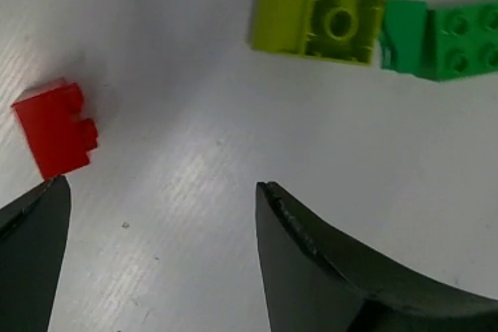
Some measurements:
If a scanner swept across the photo starting from its left edge, which would it reach first, the lime brick at (316, 17) or the small red lego at (56, 128)? The small red lego.
Numbering the items starting from the image's left edge, which gets number 1, the small red lego at (56, 128) or the green brick at (452, 39)? The small red lego.
Counting objects from the left edge of the photo, would the green brick at (452, 39) be counted before the lime brick at (316, 17)? No.
